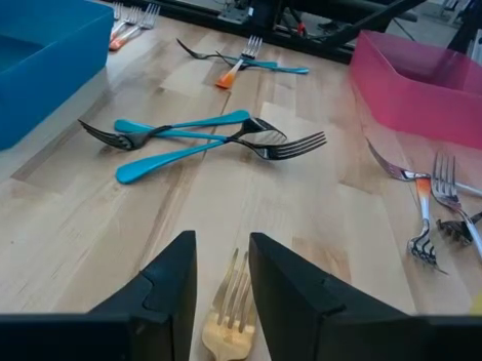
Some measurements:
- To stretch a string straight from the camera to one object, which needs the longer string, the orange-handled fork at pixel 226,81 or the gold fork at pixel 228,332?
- the orange-handled fork
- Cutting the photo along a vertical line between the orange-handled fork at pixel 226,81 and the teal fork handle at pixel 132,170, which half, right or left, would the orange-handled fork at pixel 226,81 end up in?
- right
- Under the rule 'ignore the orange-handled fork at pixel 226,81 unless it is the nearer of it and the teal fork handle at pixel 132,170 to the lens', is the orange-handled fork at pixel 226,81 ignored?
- yes
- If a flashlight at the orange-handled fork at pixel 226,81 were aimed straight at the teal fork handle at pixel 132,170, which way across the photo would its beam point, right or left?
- left
